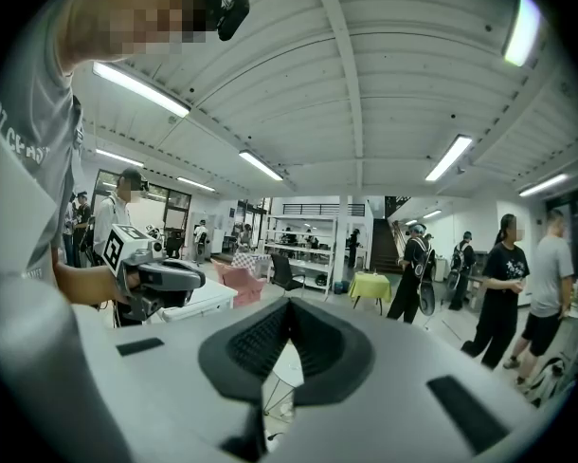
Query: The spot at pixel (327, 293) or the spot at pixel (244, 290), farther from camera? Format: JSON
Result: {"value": "spot at pixel (327, 293)"}
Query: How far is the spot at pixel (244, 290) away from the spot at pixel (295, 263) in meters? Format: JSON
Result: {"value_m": 1.87}
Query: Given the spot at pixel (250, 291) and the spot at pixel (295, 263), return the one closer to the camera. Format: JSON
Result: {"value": "spot at pixel (250, 291)"}
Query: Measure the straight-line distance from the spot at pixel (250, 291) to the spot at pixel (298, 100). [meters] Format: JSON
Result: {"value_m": 2.27}
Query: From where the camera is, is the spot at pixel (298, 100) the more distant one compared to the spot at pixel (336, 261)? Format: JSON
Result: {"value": false}
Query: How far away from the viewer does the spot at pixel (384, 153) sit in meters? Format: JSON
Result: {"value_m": 1.79}
